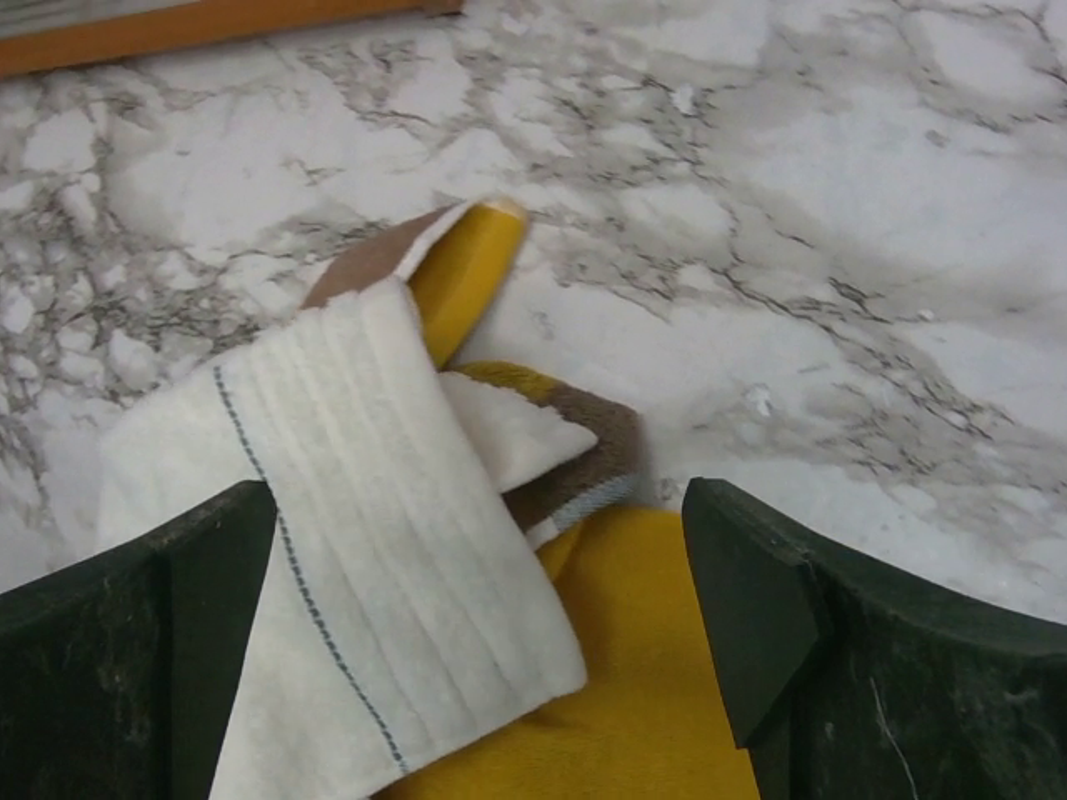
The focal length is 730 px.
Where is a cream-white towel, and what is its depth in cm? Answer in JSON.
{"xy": [410, 649], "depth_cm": 22.1}
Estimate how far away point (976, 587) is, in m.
0.22
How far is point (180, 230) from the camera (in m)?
0.36
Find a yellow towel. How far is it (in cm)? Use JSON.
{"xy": [627, 740], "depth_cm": 23.8}
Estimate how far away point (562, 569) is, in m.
0.24
